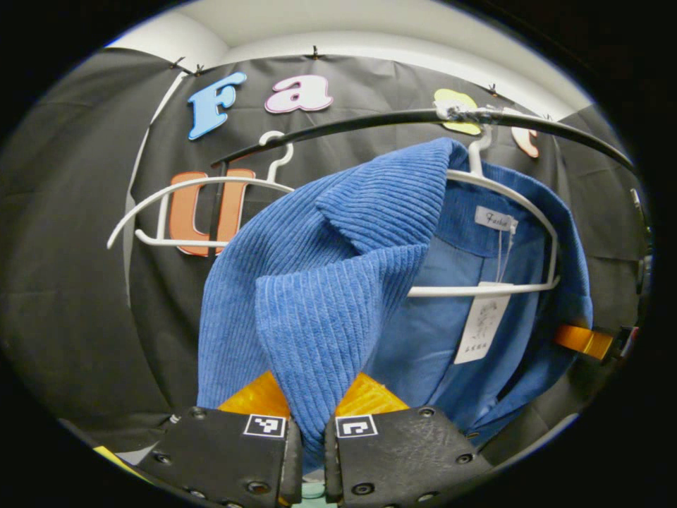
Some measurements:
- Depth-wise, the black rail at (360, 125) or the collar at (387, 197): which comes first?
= collar
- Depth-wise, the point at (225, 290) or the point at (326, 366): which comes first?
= point at (326, 366)
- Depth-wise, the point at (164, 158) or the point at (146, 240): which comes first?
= point at (146, 240)
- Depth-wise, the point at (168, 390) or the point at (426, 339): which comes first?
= point at (426, 339)
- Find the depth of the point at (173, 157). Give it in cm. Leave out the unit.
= 54
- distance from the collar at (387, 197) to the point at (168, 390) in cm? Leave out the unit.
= 111
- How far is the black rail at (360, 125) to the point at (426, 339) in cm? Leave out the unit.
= 24
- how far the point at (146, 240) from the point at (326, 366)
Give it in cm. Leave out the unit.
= 21
